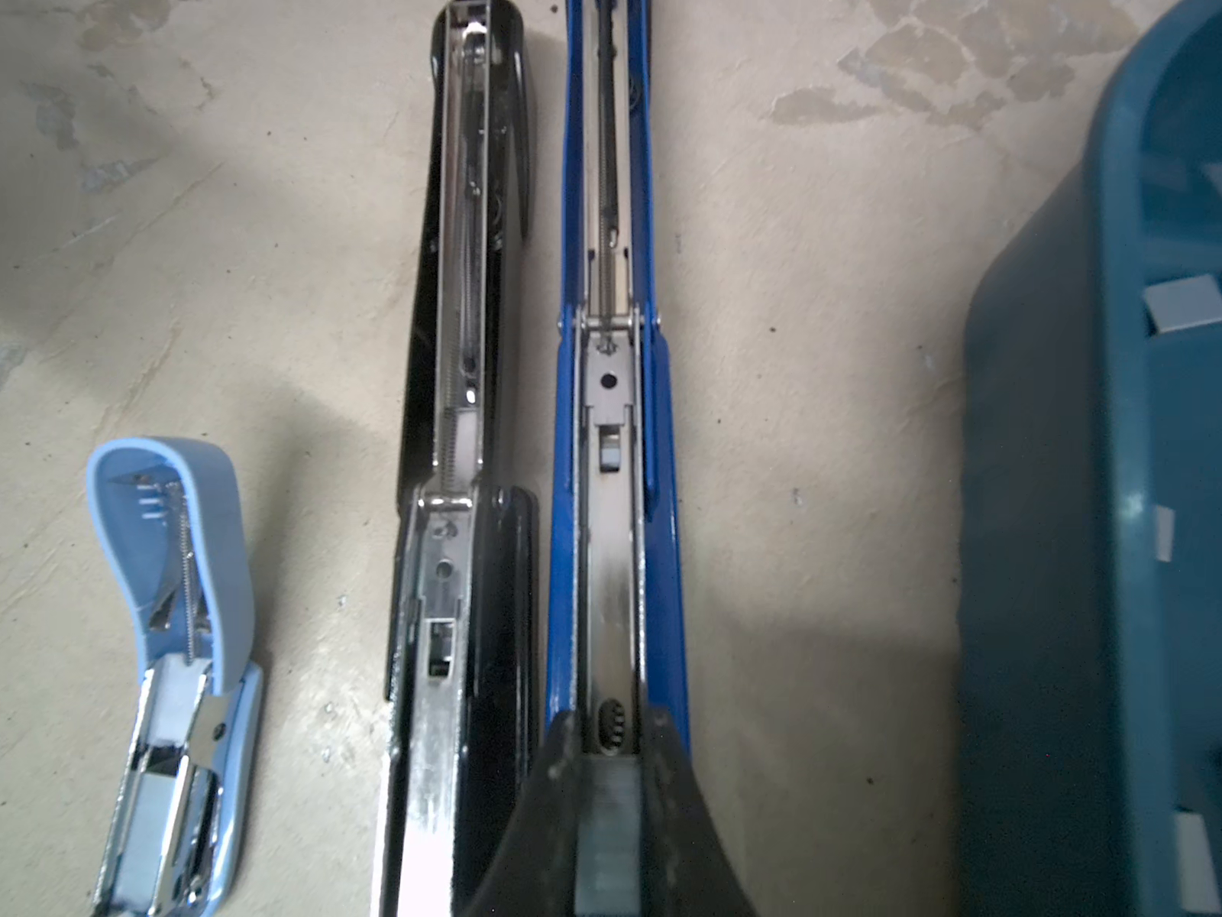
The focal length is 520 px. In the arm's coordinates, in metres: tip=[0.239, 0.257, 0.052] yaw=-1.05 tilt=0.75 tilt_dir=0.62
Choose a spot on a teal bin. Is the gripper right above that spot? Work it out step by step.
Teal bin: at (1134, 666)
Spot straight below the gripper: (606, 740)
Gap right in the picture ≈ 0.072 m
Gap up in the picture ≈ 0.017 m
Picture right, in the arm's axes = (cos(yaw), sin(yaw)) = (cos(-1.05), sin(-1.05)) = (0.498, -0.867)
Picture up, in the arm's axes = (-sin(yaw), cos(yaw)) = (0.867, 0.498)
Move = gap right × picture right + gap up × picture up = 0.072 × (0.498, -0.867) + 0.017 × (0.867, 0.498) = (0.051, -0.054) m
Goal = tip + move = (0.239, 0.257) + (0.051, -0.054) = (0.290, 0.203) m
Distance to move = √(0.051² + (-0.054)²) = 0.074 m
Lined up (within 0.02 m)? 0.074 ≥ 0.02, so no
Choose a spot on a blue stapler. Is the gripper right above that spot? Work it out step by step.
Blue stapler: at (162, 485)
Spot straight below the gripper: (606, 740)
Gap right in the picture ≈ -0.103 m
Gap up in the picture ≈ 0.049 m
Picture right, in the arm's axes = (cos(yaw), sin(yaw)) = (cos(-1.05), sin(-1.05)) = (0.498, -0.867)
Picture up, in the arm's axes = (-sin(yaw), cos(yaw)) = (0.867, 0.498)
Move = gap right × picture right + gap up × picture up = -0.103 × (0.498, -0.867) + 0.049 × (0.867, 0.498) = (-0.009, 0.114) m
Goal = tip + move = (0.239, 0.257) + (-0.009, 0.114) = (0.230, 0.371) m
Distance to move = √((-0.009)² + 0.114²) = 0.114 m
Lined up (within 0.02 m)? 0.114 ≥ 0.02, so no
